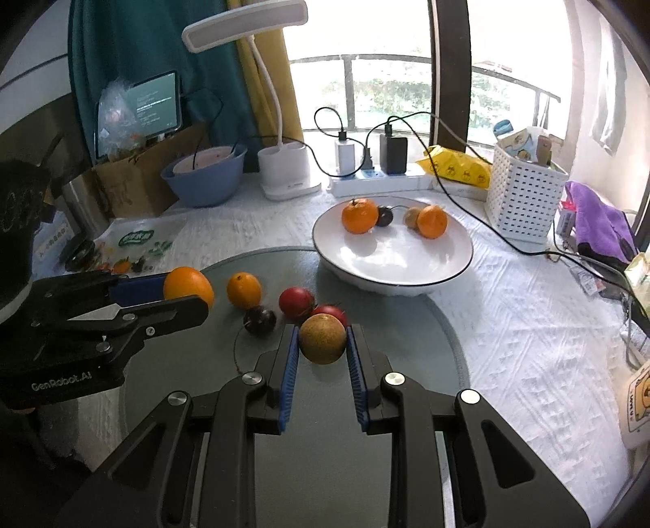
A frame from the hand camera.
Depth-wise, the brown round fruit or the white plate: which comes first? Answer in a sentence. The brown round fruit is closer to the camera.
How wide does the hand have to open to take the brown round fruit? Tell me briefly. Best guess: 22 millimetres.
